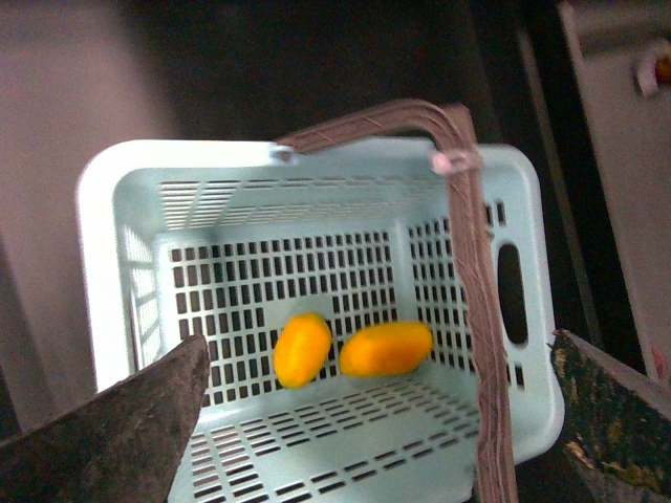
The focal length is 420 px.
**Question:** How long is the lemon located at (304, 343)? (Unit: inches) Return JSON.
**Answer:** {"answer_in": 3.2}

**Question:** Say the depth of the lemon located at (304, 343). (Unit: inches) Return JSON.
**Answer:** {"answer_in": 17.3}

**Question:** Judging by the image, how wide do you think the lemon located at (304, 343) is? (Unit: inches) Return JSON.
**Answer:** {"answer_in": 2.2}

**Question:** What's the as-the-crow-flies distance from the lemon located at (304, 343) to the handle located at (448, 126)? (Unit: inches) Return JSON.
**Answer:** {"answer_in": 11.1}

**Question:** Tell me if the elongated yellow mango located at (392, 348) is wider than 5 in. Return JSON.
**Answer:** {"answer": false}

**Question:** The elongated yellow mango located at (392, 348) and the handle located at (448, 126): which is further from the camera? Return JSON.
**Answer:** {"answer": "elongated yellow mango"}

